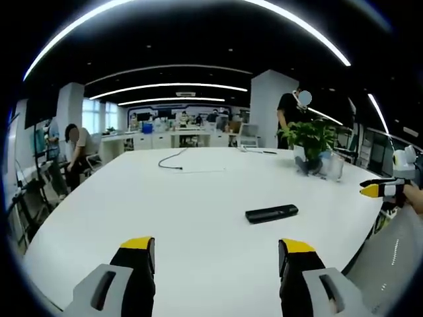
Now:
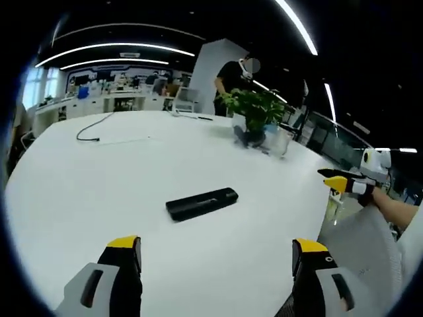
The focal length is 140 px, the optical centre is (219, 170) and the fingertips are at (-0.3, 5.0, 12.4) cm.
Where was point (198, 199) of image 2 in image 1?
[269, 210]
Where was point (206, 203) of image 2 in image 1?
[274, 214]
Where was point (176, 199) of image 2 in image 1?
[252, 210]
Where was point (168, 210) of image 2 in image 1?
[247, 216]
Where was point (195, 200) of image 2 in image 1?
[266, 211]
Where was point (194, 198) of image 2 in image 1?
[266, 210]
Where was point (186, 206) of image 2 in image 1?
[259, 214]
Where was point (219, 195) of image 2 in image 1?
[284, 209]
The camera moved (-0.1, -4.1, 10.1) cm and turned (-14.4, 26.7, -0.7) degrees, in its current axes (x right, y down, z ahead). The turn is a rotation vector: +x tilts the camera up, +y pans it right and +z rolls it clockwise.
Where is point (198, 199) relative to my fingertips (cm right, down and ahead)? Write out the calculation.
Match in image 1: (269, 210)
Lens distortion: too large to triangulate
Estimated depth ≈ 26.3 cm
Right of the camera ≈ -4.0 cm
Down from the camera ≈ 5.6 cm
Offset = (right, down, depth) - fingertips = (-4.0, 5.6, 26.3) - (-0.3, 5.0, 12.4) = (-3.7, 0.6, 13.9) cm
If I closed now, would that point be between the fingertips? no
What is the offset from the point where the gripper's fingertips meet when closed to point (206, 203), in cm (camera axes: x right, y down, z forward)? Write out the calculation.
Match in image 1: (274, 214)
Lens distortion: too large to triangulate
Estimated depth ≈ 25.7 cm
Right of the camera ≈ -2.3 cm
Down from the camera ≈ 6.3 cm
Offset = (right, down, depth) - fingertips = (-2.3, 6.3, 25.7) - (-0.3, 5.0, 12.4) = (-2.0, 1.3, 13.3) cm
If I closed now, would that point be between the fingertips? no
